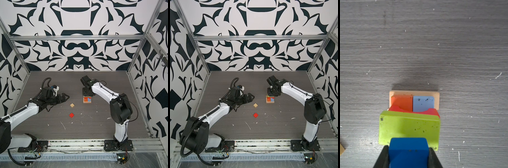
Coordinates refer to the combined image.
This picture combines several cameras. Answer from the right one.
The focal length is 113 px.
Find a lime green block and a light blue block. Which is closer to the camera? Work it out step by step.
Lime green block: at (409, 128), depth ≈ 11.0 cm
Light blue block: at (423, 103), depth ≈ 15.1 cm
Depths: 11.0 < 15.1
Closer: lime green block
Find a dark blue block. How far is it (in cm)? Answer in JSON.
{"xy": [408, 161], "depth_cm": 8.0}
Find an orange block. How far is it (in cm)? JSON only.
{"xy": [402, 102], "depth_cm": 15.3}
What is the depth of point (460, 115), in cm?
17.9
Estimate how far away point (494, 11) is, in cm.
15.7
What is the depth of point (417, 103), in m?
0.152
